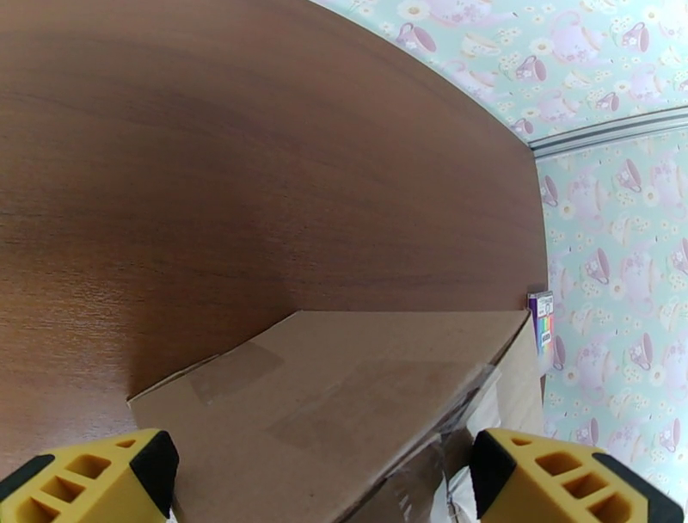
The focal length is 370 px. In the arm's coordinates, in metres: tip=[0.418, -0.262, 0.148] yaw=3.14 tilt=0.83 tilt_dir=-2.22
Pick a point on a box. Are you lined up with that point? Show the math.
Box: pixel (330, 418)
Spot straight below the gripper: (334, 449)
Offset right in the picture ≈ 0.010 m
Offset up in the picture ≈ 0.005 m
Picture right, in the arm's axes = (cos(yaw), sin(yaw)) = (cos(3.14), sin(3.14)) = (-1.000, 0.002)
Picture up, in the arm's axes = (-sin(yaw), cos(yaw)) = (-0.002, -1.000)
Move = offset right × picture right + offset up × picture up = 0.010 × (-1.000, 0.002) + 0.005 × (-0.002, -1.000) = (-0.010, -0.005) m
New position = tip + move = (0.418, -0.262) + (-0.010, -0.005) = (0.408, -0.267) m
Distance to move = √((-0.010)² + (-0.005)²) = 0.011 m
Lined up (within 0.02 m)? 0.011 < 0.02, so yes
